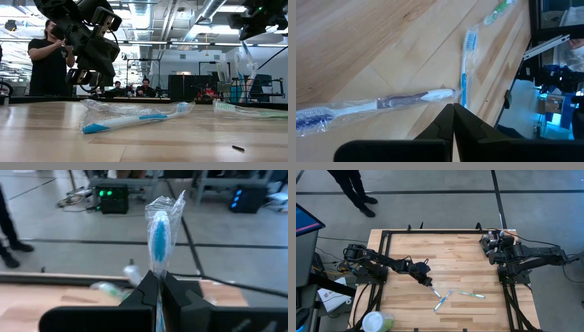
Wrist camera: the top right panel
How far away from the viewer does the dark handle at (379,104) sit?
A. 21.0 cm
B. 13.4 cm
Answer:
B
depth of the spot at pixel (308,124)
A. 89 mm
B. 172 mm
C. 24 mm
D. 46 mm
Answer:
A
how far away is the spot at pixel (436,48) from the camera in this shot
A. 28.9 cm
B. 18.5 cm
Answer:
B
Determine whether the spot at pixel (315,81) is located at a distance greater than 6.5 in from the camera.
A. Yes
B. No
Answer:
B
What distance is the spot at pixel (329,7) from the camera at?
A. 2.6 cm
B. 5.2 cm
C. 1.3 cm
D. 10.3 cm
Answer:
D
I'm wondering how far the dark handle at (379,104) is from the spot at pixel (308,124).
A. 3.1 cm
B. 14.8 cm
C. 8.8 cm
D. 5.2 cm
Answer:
D
